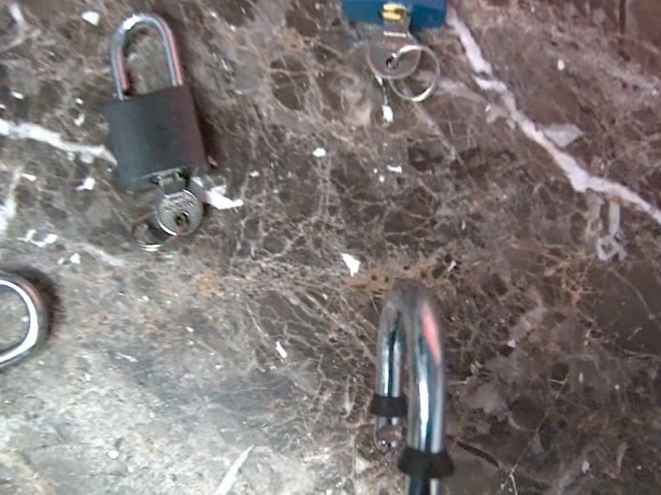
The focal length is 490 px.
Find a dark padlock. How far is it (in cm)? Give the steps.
Position in the image: (154, 128)
Opposite edges: (129, 16), (162, 180)
Span in the image = √((162 − 129)² + (180 − 16)²) = 167 px
Physical span ≈ 6.2 cm
Distance = focal length × physical span ÷ span in the image = 490 × 6.2 ÷ 167 = 18.2 cm
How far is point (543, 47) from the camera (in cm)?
18.2
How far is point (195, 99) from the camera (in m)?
0.185
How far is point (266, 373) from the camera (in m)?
0.182
